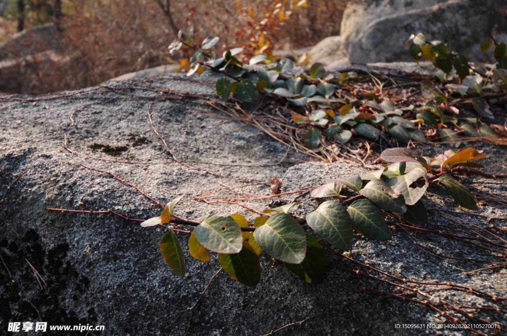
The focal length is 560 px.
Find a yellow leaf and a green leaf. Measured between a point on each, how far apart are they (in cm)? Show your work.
Yellow leaf: pixel (464, 156), depth ≈ 62.9 cm
Green leaf: pixel (282, 238), depth ≈ 52.7 cm
Difference in the image plane ≈ 22.2 cm
Depth difference = 62.9 - 52.7 = 10.2 cm
Total distance = √(difference in the image plane² + depth difference²) = √(22.2² + 10.2²) = 24.4 cm
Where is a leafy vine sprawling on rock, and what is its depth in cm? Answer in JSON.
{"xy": [323, 221], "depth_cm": 55.1}
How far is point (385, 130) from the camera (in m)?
0.832
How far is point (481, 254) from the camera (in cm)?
55.9
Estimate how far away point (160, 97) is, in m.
0.894
